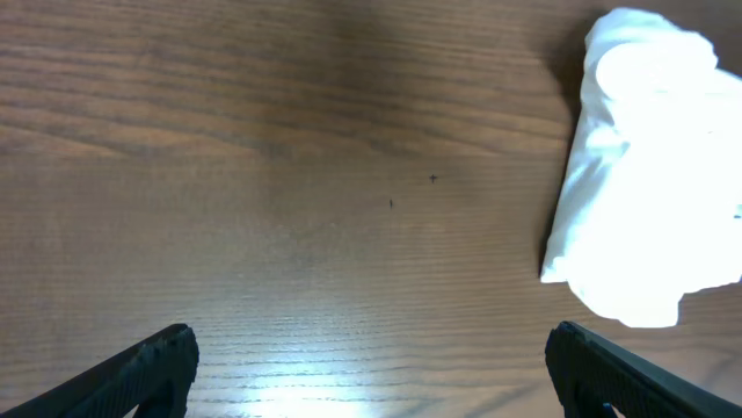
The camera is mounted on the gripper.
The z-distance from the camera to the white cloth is 0.283 m.
